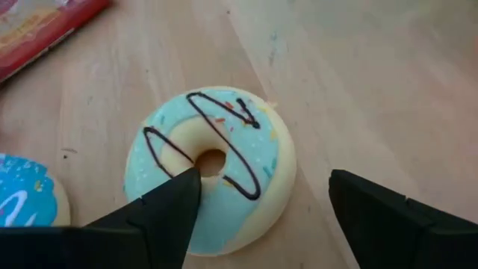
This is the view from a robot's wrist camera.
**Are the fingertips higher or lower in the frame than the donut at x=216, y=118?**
lower

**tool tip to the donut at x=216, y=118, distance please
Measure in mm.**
35

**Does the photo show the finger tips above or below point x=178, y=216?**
above

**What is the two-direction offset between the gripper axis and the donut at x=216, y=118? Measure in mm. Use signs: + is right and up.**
-22, 23

